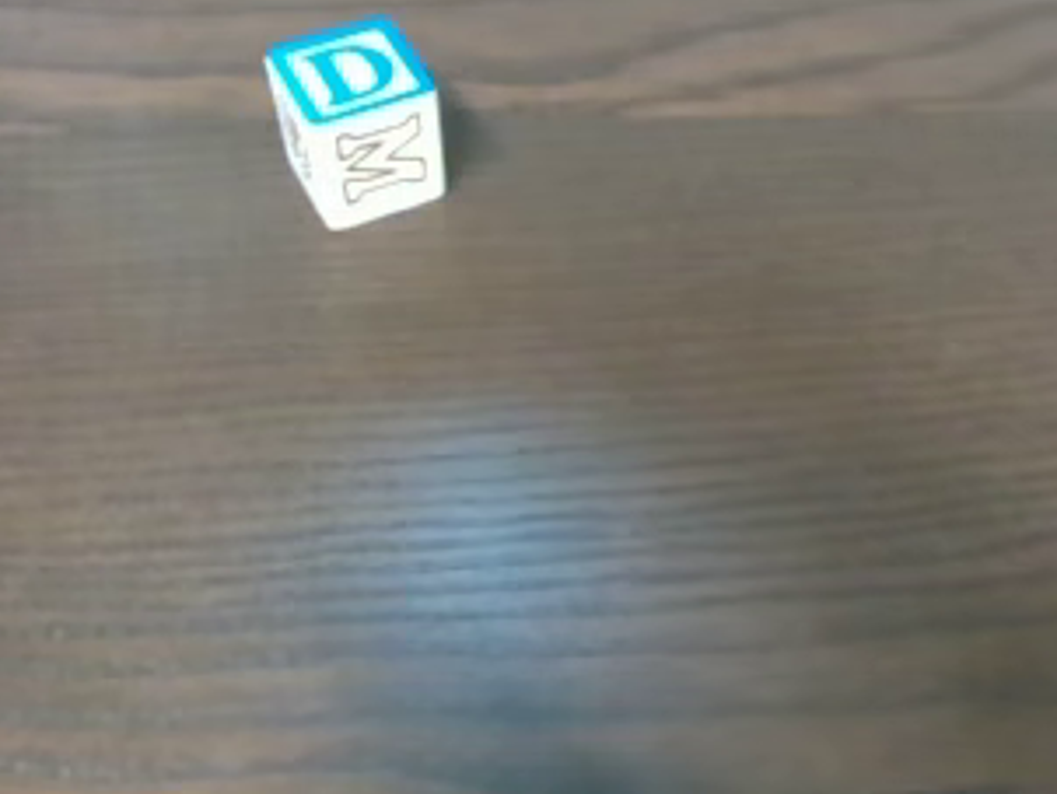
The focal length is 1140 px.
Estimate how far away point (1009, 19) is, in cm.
32.0
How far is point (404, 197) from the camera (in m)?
0.26
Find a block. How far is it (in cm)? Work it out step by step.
Position in the image: (355, 89)
Endpoints: (334, 28), (387, 213)
Apparent span = sqrt((387 - 334)**2 + (213 - 28)**2) = 192 px
True span ~ 4.1 cm
Depth = focal length * true span / apparent span = 1140 * 4.1 / 192 = 24.3 cm
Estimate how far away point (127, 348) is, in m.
0.24
